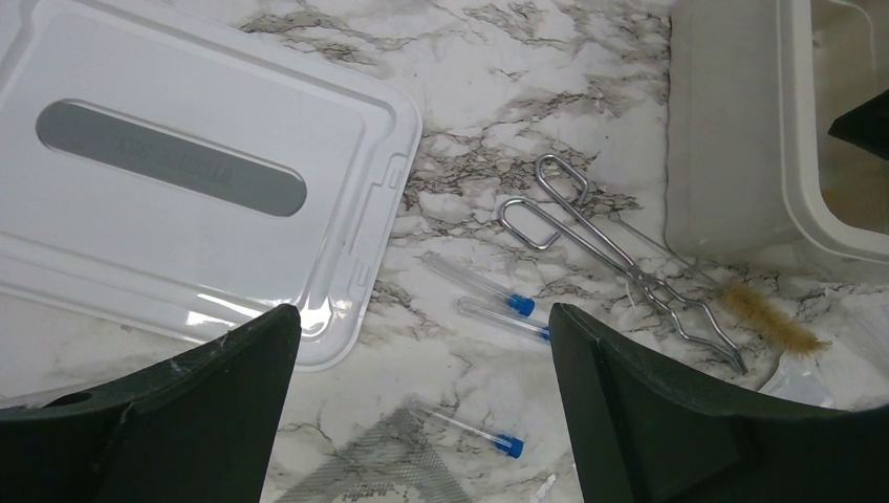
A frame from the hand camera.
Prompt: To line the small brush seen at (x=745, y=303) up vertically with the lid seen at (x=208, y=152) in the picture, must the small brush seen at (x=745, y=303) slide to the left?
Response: Yes

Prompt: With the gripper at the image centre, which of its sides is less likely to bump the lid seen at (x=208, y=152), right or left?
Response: Right

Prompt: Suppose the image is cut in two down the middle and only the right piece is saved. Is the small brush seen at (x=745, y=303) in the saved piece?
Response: Yes

